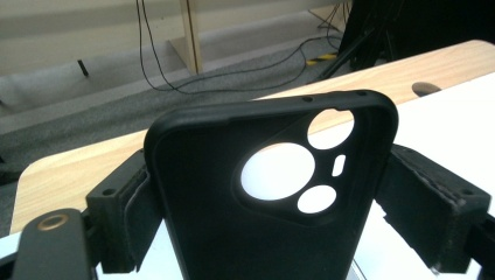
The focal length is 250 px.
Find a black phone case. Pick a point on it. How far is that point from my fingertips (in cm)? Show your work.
Where the fingertips would meet: pixel (271, 154), depth ≈ 11.2 cm
Black phone case: pixel (244, 237), depth ≈ 9.4 cm
Ahead = object depth - fingertip depth = 9.4 - 11.2 = -1.8 cm
Right of the fingertips ≈ -1.2 cm
Down from the fingertips ≈ 3.0 cm
Straight-line distance = √(ahead² + right² + down²) = √((-1.8)² + (-1.2)² + 3.0²) = 3.7 cm
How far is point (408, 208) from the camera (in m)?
0.076
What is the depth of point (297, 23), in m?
2.010
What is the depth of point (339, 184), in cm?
8.8
